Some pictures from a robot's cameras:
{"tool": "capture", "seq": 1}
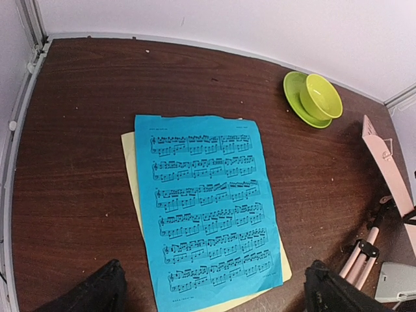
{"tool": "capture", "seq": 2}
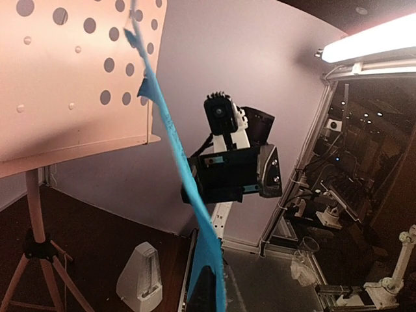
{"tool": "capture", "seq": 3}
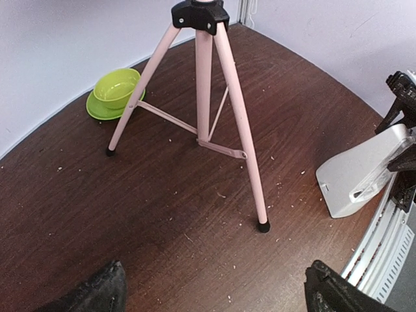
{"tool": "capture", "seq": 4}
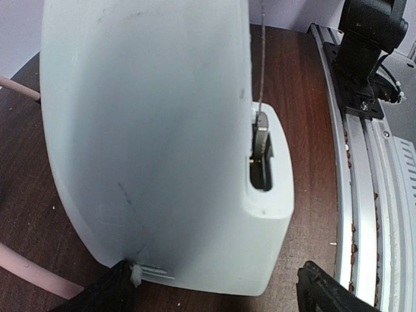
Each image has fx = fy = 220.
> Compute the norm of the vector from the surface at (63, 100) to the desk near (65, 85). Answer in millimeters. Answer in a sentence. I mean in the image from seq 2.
The real-world distance between the surface at (63, 100) and the desk near (65, 85) is approximately 17mm.
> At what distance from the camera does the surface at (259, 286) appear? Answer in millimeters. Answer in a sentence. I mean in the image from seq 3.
The camera is separated from the surface at (259, 286) by 307mm.
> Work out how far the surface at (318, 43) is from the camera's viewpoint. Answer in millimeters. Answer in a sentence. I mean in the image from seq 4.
The distance between the lens and the surface at (318, 43) is 352mm.
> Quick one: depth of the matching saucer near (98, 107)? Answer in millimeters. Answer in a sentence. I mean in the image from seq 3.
The matching saucer near (98, 107) is at a depth of 458mm.
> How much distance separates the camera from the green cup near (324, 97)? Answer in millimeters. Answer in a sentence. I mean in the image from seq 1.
Seen from the camera, the green cup near (324, 97) lies at a depth of 466mm.
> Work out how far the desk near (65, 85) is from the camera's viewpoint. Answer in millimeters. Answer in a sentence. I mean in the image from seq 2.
The depth of the desk near (65, 85) is 190mm.
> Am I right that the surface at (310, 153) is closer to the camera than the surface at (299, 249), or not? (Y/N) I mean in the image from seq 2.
Y
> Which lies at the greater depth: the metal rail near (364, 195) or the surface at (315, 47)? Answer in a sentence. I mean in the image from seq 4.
In terms of distance to the camera, between the metal rail near (364, 195) and the surface at (315, 47) the larger belongs to the surface at (315, 47).
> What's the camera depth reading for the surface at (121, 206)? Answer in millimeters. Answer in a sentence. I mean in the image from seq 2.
The camera sees the surface at (121, 206) at a depth of 860mm.
